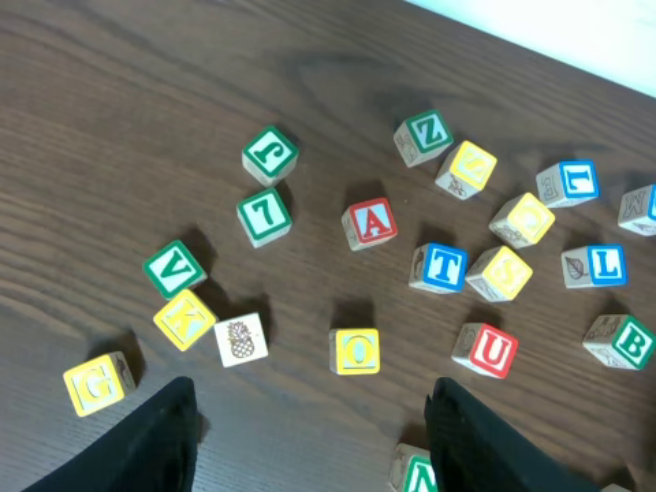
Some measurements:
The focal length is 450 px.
Question: How far from the camera would you say the surface at 14,450 is in cm? Format: JSON
Answer: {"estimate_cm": 28.4}

Question: Say the depth of the surface at 26,44. Give it in cm. Format: JSON
Answer: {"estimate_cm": 33.2}

Question: Any idea how far the surface at 237,375 is from the surface at 243,261 in cm? Format: JSON
Answer: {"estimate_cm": 8.2}

Question: How far does the surface at 237,375 lie from the point of view of this shot in cm? Format: JSON
Answer: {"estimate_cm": 31.6}

